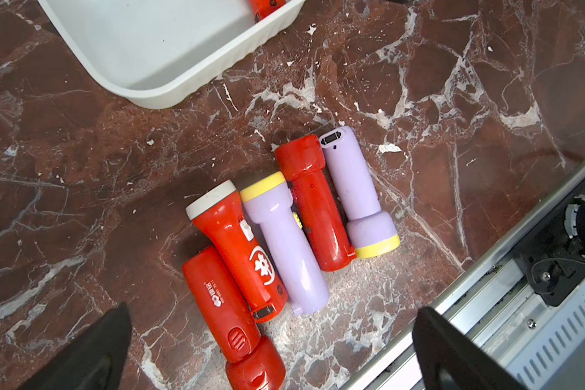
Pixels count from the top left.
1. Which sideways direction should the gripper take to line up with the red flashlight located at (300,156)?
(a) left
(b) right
b
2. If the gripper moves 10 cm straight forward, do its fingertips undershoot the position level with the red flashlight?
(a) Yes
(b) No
a
